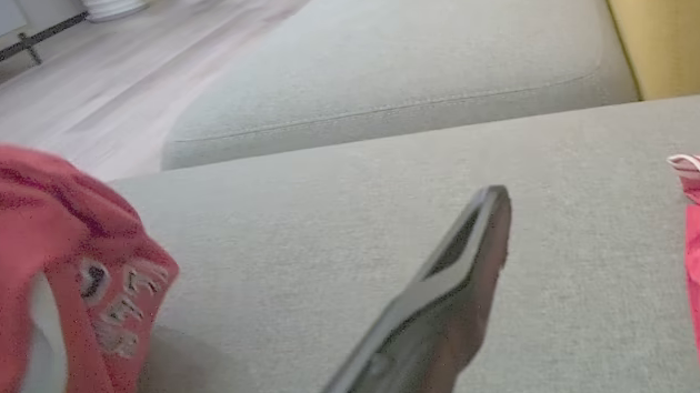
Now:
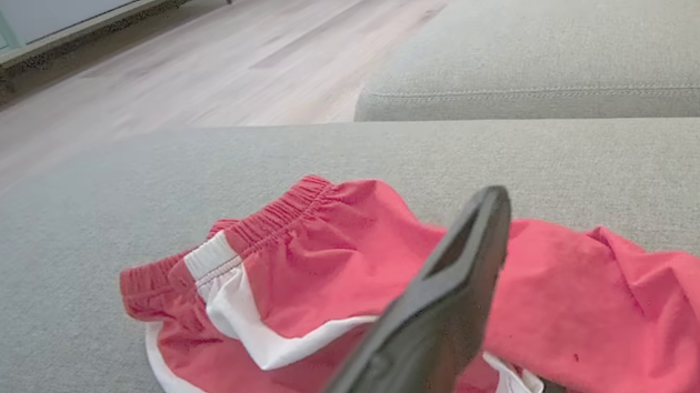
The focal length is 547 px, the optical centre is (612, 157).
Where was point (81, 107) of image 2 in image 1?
out of view
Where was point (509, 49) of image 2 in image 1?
[331, 72]
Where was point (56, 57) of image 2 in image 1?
out of view
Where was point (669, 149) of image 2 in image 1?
[486, 152]
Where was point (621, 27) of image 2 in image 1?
[453, 35]
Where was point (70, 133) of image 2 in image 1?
out of view
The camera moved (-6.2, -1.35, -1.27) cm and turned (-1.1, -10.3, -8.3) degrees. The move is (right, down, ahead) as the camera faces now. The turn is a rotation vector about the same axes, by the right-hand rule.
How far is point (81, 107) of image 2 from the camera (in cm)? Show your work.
Same point in image 1: out of view, so can't triangulate
Estimated depth ~ 168.1 cm
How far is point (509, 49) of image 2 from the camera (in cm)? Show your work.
Same point in image 1: (331, 72)
Lens distortion: small
With the camera's turn undone = (331, 72) rotated by (1.1, 10.3, 8.3) degrees = (459, 37)
Disparity in x = 459 - 509 = -50 px
Pixels from centre = 459 - 612 = -153 px
Depth = (focal length * move right - pixels from centre * move ahead) / disparity = (547 * (-6.2) - (-153) * (-1.27)) / (-50) = (-3391.4 - 194.31) / (-50) = -3585.71 / (-50) = 71.7 cm
